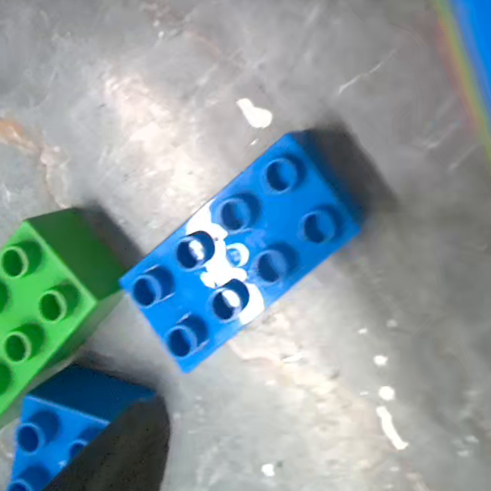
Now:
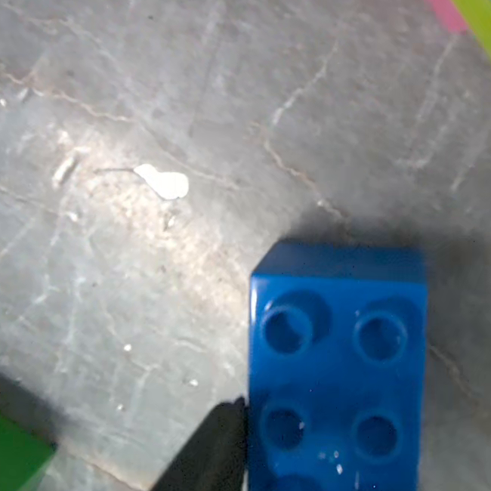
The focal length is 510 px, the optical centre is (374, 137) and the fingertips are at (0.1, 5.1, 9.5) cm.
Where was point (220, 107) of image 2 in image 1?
[305, 73]
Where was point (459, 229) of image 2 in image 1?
[449, 197]
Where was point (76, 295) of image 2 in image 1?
[176, 177]
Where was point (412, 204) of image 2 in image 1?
[419, 172]
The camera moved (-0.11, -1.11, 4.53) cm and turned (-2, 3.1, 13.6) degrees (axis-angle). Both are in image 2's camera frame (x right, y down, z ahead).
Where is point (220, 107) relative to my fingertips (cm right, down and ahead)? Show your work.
In image 1: (305, 73)
Lens distortion: small
With the camera's turn undone = (305, 73) rotated by (2, -3.1, -13.6) degrees = (261, 76)
Shift in x = 261 - 220 = 41 px
Pixels from centre = 261 - 374 = -113 px
Depth = (focal length * move right - pixels from centre * move ahead) / shift = (510 * (-0.11) - (-113) * 4.53) / 41 = (-56.1 - (-511.89)) / 41 = 455.79 / 41 = 11.1 cm
Right of the camera = (x - centre x) * depth / focal length = (220 - 374) * 11.1 / 510 = -3.4 cm
Down from the camera = (y - centre y) * depth / focal length = (107 - 137) * 11.1 / 510 = -0.7 cm
Offset = (right, down, depth) - fingertips = (-3.4, -0.7, 11.1) - (0.1, 5.1, 9.5) = (-3.5, -5.8, 1.6) cm
Is that point where the fingertips would close? no
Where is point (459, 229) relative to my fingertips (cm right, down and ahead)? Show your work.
In image 1: (449, 197)
Lens distortion: small
With the camera's turn undone = (449, 197) rotated by (2, -3.1, -13.6) degrees = (431, 163)
Shift in y = 163 - 229 = -66 px
Pixels from centre = 163 - 137 = 26 px
Depth = (focal length * move down - pixels from centre * move ahead) / shift = (510 * (-1.11) - 26 * 4.53) / (-66) = (-566.1 - 117.78) / (-66) = -683.88 / (-66) = 10.4 cm
Right of the camera ~ 1.7 cm
Down from the camera ~ 1.7 cm
Offset = (right, down, depth) - fingertips = (1.7, 1.7, 10.4) - (0.1, 5.1, 9.5) = (1.6, -3.4, 0.9) cm
Is that point where the fingertips would close? no
